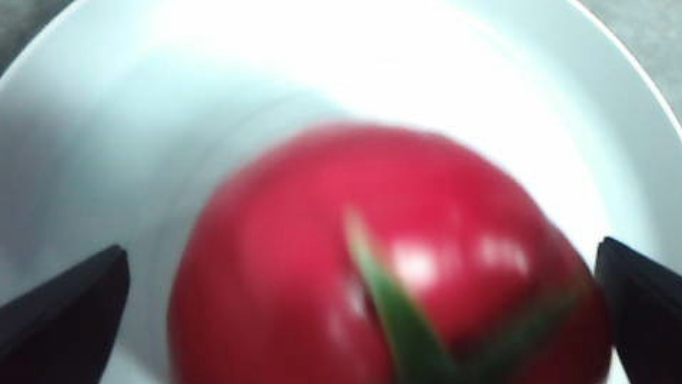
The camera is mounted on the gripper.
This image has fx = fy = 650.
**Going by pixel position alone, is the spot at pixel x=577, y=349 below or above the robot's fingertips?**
below

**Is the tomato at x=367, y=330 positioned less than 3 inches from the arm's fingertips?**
yes

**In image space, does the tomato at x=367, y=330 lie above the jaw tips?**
no

